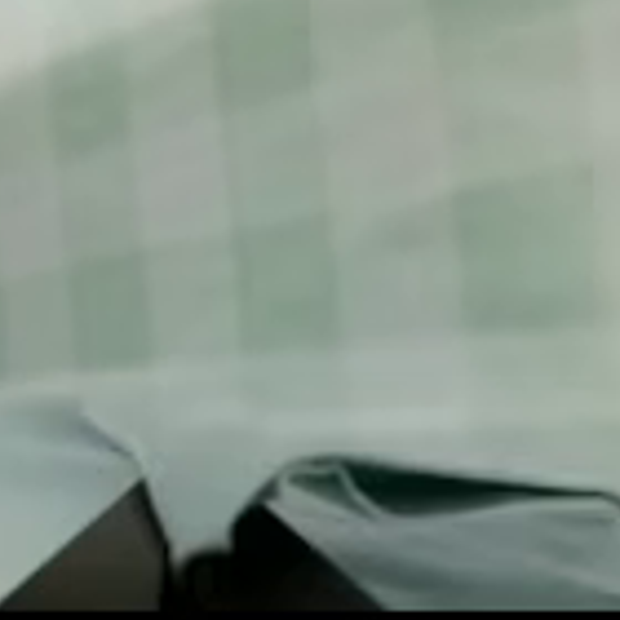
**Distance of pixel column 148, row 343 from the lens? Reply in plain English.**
About 0.356 m.

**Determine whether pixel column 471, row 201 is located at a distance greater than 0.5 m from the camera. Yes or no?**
no

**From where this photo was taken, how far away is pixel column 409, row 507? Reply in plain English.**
I'd say 0.306 m.

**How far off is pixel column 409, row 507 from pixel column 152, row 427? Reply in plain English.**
About 0.099 m.

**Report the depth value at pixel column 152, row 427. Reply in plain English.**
0.356 m from the camera.

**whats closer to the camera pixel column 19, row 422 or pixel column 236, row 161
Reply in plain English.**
I'd say pixel column 236, row 161.

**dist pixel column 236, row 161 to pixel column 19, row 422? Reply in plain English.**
It's about 0.146 m.

